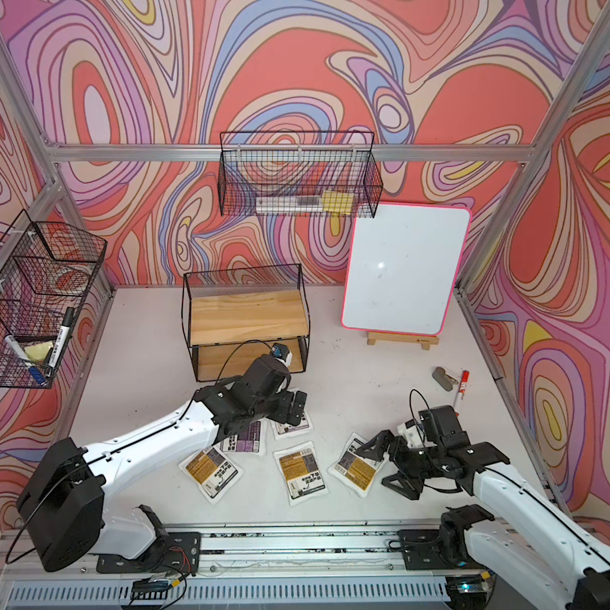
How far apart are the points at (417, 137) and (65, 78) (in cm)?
81.2
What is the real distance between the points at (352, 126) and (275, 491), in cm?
86.9
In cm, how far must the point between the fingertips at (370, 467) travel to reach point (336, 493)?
9.4
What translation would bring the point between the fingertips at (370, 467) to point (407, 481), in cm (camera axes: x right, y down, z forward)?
5.1, -0.6, -8.5
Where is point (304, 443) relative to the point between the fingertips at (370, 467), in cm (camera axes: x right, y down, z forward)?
-13.7, -3.0, 7.2
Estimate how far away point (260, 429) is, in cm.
90.3
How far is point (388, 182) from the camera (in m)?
0.993
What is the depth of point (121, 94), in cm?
83.5
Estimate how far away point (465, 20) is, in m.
0.741
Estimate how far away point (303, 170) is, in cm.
97.7
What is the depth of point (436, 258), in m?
0.956
